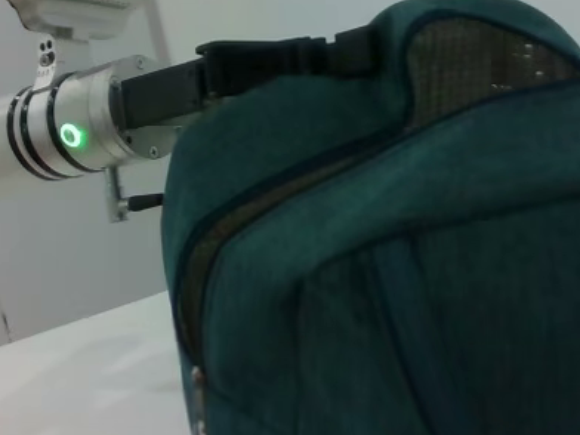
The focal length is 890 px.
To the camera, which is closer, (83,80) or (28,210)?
(83,80)

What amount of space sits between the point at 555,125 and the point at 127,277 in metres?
1.333

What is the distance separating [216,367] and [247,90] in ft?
0.427

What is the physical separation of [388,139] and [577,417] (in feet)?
0.410

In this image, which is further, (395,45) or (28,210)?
(28,210)

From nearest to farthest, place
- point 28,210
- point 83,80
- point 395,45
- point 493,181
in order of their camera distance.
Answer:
point 493,181 < point 395,45 < point 83,80 < point 28,210

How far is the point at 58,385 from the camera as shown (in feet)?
2.201

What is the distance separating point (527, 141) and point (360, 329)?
0.088 meters

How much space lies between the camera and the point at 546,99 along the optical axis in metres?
0.320

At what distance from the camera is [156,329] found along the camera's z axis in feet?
2.483

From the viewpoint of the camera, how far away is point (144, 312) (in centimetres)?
80.6

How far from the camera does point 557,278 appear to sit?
312 mm

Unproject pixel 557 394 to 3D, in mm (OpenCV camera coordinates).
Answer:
(97, 64, 329)

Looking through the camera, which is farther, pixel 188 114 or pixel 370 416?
pixel 188 114

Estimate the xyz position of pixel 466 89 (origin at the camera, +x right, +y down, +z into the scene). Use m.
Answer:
(0.071, -0.052, 0.360)

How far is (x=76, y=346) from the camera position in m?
0.752

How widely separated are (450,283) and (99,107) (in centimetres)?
23.2

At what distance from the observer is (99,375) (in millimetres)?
675

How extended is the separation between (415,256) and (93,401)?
1.271ft

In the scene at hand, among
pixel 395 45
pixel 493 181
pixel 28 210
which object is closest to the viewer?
pixel 493 181

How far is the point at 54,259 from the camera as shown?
154.4 centimetres

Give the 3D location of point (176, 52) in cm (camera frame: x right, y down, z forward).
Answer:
(-17.5, -25.6, 138.4)

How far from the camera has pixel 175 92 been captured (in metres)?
0.433
